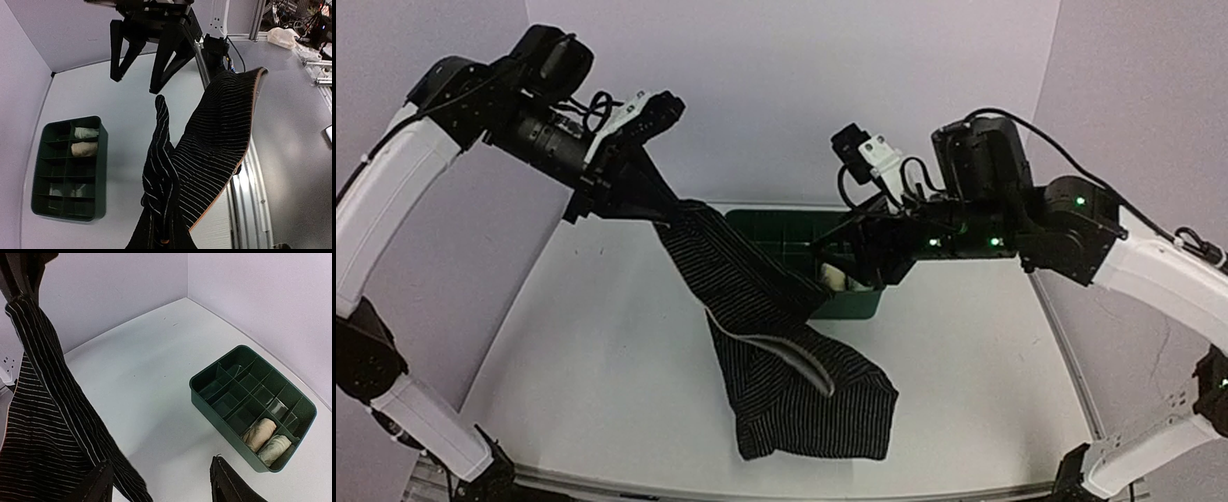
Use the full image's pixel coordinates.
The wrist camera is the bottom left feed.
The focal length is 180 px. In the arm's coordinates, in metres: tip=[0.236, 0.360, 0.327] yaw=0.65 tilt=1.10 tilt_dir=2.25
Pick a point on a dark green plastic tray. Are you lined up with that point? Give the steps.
Dark green plastic tray: at (223, 424)
Where the gripper would land if lowered vertically: (171, 486)
Gap right in the picture ~ 0.124 m
Gap up in the picture ~ 0.125 m
Picture right, in the arm's axes = (cos(yaw), sin(yaw)) = (cos(0.65), sin(0.65)) = (0.796, 0.605)
Picture up, in the arm's axes = (-sin(yaw), cos(yaw)) = (-0.605, 0.796)
Move = gap right * picture right + gap up * picture up = 0.124 * (0.796, 0.605) + 0.125 * (-0.605, 0.796) = (0.023, 0.175) m
Target = tip + move = (0.236, 0.360) + (0.023, 0.175) = (0.259, 0.535) m
Distance to move = sqrt(0.023**2 + 0.175**2) = 0.177 m
Lined up (within 0.02 m)? 0.177 >= 0.02, so no
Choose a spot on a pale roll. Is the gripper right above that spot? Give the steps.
Pale roll: at (275, 447)
Where the gripper would land if lowered vertically: (171, 486)
Gap right in the picture ~ 0.252 m
Gap up in the picture ~ 0.054 m
Picture right, in the arm's axes = (cos(yaw), sin(yaw)) = (cos(0.65), sin(0.65)) = (0.796, 0.605)
Picture up, in the arm's axes = (-sin(yaw), cos(yaw)) = (-0.605, 0.796)
Move = gap right * picture right + gap up * picture up = 0.252 * (0.796, 0.605) + 0.054 * (-0.605, 0.796) = (0.168, 0.195) m
Target = tip + move = (0.236, 0.360) + (0.168, 0.195) = (0.404, 0.555) m
Distance to move = sqrt(0.168**2 + 0.195**2) = 0.257 m
Lined up (within 0.02 m)? 0.257 >= 0.02, so no
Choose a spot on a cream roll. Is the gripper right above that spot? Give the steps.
Cream roll: at (259, 434)
Where the gripper would land if lowered vertically: (171, 486)
Gap right in the picture ~ 0.214 m
Gap up in the picture ~ 0.092 m
Picture right, in the arm's axes = (cos(yaw), sin(yaw)) = (cos(0.65), sin(0.65)) = (0.796, 0.605)
Picture up, in the arm's axes = (-sin(yaw), cos(yaw)) = (-0.605, 0.796)
Move = gap right * picture right + gap up * picture up = 0.214 * (0.796, 0.605) + 0.092 * (-0.605, 0.796) = (0.115, 0.203) m
Target = tip + move = (0.236, 0.360) + (0.115, 0.203) = (0.351, 0.563) m
Distance to move = sqrt(0.115**2 + 0.203**2) = 0.233 m
Lined up (within 0.02 m)? 0.233 >= 0.02, so no
